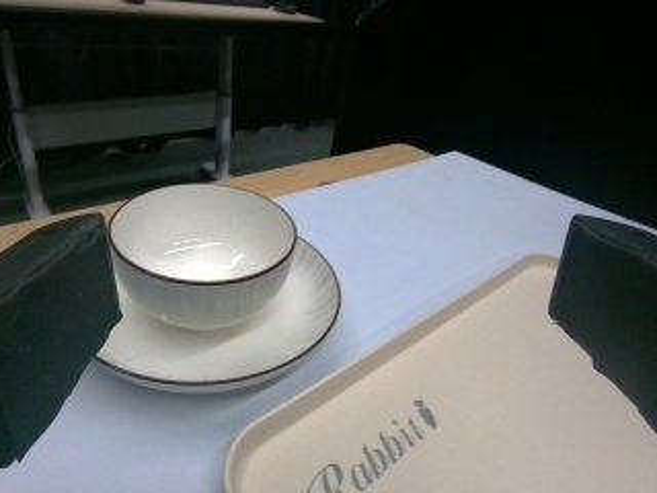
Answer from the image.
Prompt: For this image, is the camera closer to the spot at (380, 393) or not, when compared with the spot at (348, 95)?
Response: yes

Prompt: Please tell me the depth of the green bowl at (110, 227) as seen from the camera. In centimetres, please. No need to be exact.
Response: can't see any green bowl

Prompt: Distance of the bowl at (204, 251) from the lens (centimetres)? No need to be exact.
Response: 32 cm

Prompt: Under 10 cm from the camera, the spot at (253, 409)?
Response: no

